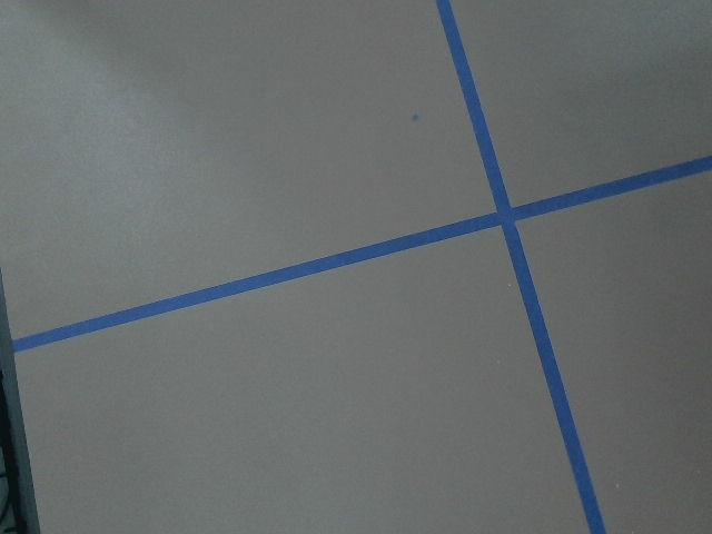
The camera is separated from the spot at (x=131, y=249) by 41 cm.
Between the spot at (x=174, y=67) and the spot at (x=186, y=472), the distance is 32 cm.
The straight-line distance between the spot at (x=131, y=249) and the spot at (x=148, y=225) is 2 cm.
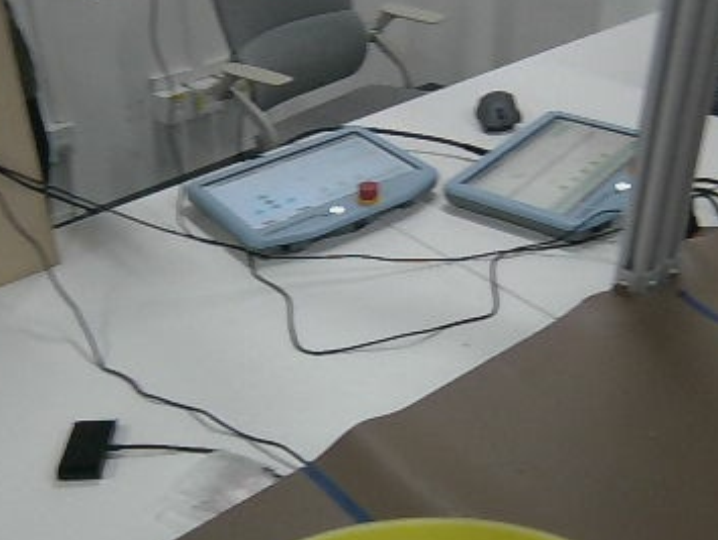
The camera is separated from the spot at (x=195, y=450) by 89 cm.
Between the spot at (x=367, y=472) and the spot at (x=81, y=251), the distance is 64 cm.
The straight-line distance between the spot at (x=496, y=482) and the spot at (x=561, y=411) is 10 cm.
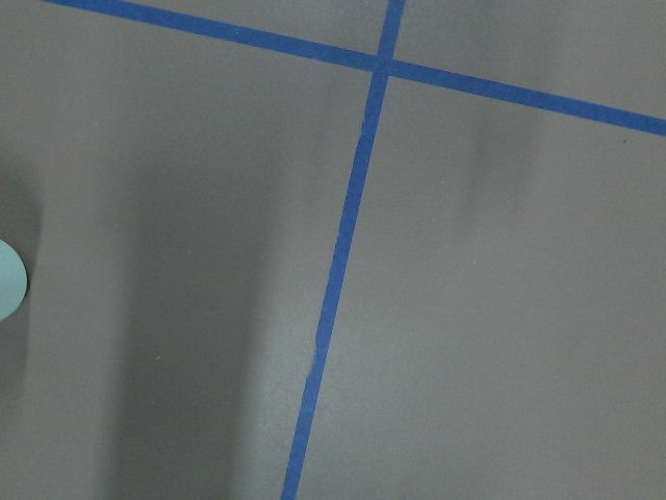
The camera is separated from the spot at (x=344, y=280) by 32 cm.
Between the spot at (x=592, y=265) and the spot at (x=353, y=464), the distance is 21 cm.
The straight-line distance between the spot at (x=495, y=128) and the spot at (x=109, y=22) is 25 cm.
